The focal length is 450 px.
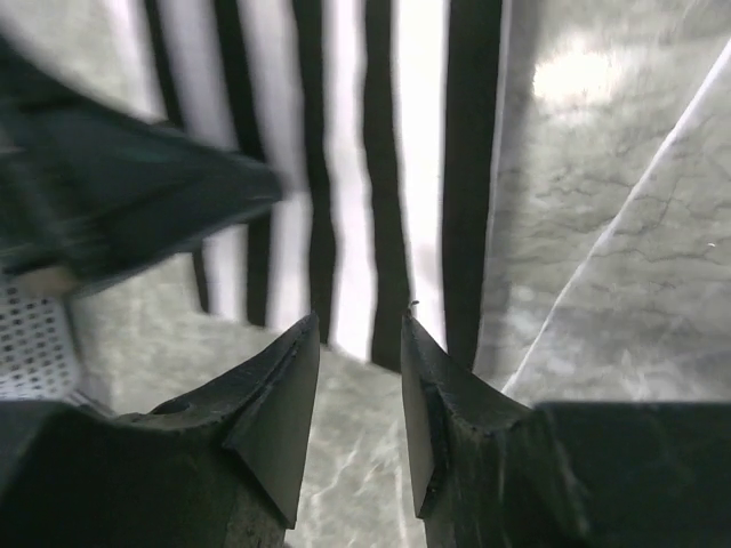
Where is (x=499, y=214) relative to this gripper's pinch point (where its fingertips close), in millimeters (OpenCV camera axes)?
(53, -40, 21)

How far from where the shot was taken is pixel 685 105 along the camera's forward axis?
0.423ft

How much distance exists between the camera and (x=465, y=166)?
0.169 m

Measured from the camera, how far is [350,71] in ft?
0.613

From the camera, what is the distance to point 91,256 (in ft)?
0.479

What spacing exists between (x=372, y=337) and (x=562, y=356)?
3.42 inches

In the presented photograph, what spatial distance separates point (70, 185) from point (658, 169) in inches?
7.37

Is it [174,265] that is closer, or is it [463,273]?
[463,273]

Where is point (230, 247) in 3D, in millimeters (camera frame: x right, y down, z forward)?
(-82, -14, 254)

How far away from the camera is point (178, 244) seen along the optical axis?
0.166 metres

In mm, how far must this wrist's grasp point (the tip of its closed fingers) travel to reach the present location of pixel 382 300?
61

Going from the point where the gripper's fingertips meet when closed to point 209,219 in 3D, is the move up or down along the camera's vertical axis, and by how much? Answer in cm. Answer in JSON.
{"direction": "up", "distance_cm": 3.8}

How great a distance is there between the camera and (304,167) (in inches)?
8.37

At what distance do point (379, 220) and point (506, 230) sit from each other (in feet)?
0.184

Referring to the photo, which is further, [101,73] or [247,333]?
[101,73]

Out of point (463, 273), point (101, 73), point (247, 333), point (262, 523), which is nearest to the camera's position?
point (262, 523)

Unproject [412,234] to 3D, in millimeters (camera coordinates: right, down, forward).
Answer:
(16, -16, 192)

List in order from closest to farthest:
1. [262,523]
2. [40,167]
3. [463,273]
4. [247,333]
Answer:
[262,523], [40,167], [463,273], [247,333]

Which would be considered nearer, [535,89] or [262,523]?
[262,523]

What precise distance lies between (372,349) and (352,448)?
0.073m

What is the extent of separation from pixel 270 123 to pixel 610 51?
0.148 m

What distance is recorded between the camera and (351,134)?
0.195m

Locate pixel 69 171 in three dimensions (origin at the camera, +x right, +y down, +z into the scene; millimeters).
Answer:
(-101, -33, 146)

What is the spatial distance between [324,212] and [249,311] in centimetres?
8.6

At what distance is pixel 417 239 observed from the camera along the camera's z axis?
191 mm

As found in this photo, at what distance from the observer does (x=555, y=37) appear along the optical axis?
0.144 metres

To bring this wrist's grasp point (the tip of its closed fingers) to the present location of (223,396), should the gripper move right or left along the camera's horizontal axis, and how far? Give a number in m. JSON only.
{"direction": "left", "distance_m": 0.022}
